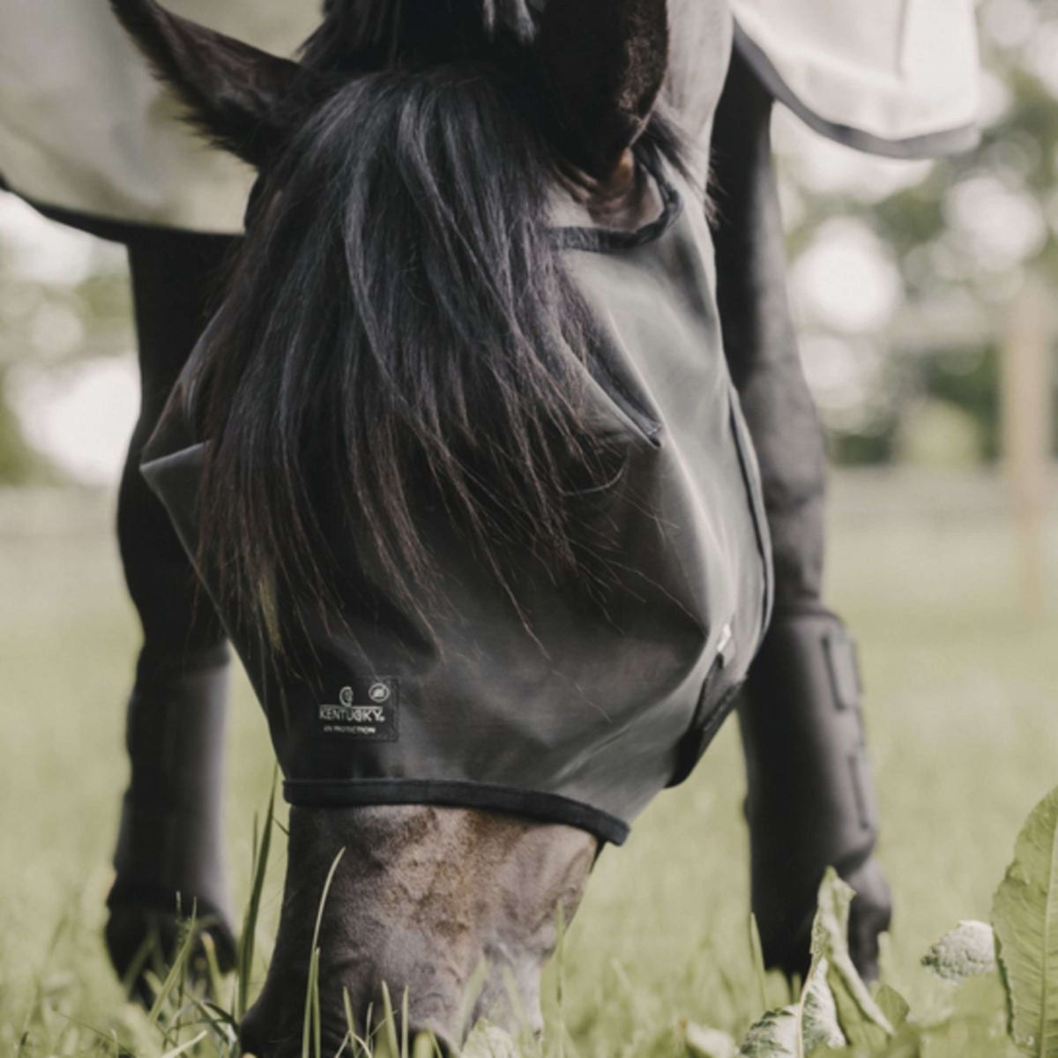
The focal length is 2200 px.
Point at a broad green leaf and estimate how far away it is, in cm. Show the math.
Position in the image: (842, 967)
Opposite edges: (827, 868), (866, 1046)
Size in the image = √((866 - 827)² + (1046 - 868)²) = 182 px
Physical size ≈ 11.6 cm
Depth = focal length × physical size / size in the image = 2200 × 11.6 / 182 = 140.2 cm
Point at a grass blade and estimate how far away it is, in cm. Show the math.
Position in the image: (254, 903)
Opposite edges: (237, 1019), (277, 767)
Size in the image = √((277 - 237)² + (1019 - 767)²) = 255 px
Physical size ≈ 18.1 cm
Depth = focal length × physical size / size in the image = 2200 × 18.1 / 255 = 156.2 cm
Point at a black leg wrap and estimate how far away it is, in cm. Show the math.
Position in the image: (809, 787)
Opposite edges: (800, 609), (806, 964)
Size in the image = √((806 - 800)² + (964 - 609)²) = 355 px
Physical size ≈ 32.0 cm
Depth = focal length × physical size / size in the image = 2200 × 32.0 / 355 = 198.3 cm
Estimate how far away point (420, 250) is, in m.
1.536
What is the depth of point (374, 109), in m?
1.589
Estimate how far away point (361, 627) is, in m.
1.483
